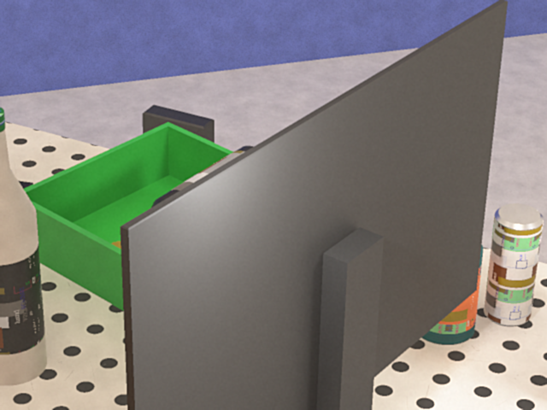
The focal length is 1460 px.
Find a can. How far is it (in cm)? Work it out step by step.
Position in the image: (513, 264)
Opposite edges: (505, 326), (520, 204)
Size in pixels = √((520 - 505)² + (326 - 204)²) = 123 px
True size ≈ 13.9 cm
Distance = focal length · true size / size in pixels = 1460 · 13.9 / 123 = 165.0 cm
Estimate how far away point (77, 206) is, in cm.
180.0
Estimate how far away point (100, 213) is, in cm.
182.5
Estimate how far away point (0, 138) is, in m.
1.41
